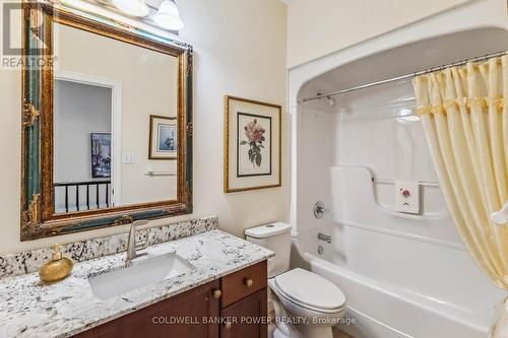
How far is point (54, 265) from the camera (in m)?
0.95
